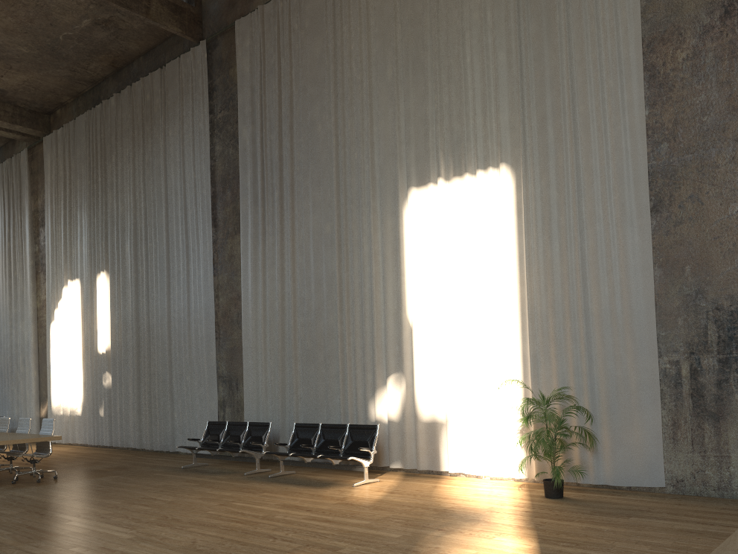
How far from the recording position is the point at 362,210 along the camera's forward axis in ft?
36.1

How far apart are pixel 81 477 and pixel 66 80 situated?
36.1ft

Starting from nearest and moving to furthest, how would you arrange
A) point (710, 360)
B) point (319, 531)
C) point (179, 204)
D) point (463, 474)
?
1. point (319, 531)
2. point (710, 360)
3. point (463, 474)
4. point (179, 204)

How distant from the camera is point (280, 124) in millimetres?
12593

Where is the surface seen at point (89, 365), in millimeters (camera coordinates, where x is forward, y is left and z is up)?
(16690, 7187, -2263)

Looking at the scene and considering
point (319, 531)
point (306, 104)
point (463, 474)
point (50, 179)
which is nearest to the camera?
point (319, 531)

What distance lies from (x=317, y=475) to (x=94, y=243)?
999 centimetres

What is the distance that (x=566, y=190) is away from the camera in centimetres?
872

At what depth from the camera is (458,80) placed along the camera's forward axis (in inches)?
396

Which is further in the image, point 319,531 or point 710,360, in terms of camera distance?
point 710,360

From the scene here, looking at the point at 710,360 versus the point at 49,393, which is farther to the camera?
the point at 49,393

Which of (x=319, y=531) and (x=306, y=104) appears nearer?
(x=319, y=531)

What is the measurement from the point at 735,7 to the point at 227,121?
367 inches

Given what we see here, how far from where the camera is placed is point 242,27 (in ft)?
44.5

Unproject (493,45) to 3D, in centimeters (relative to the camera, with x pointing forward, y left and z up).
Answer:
(970, -175, 322)

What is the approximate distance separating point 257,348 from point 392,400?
136 inches

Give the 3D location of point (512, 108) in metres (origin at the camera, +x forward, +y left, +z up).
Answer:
(9.43, -1.98, 2.31)

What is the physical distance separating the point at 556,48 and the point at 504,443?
17.4 ft

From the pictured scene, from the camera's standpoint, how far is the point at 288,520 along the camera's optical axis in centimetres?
679

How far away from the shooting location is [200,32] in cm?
1471

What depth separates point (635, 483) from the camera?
7.70 m

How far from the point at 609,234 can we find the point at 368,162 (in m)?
4.25

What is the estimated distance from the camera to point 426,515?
679cm
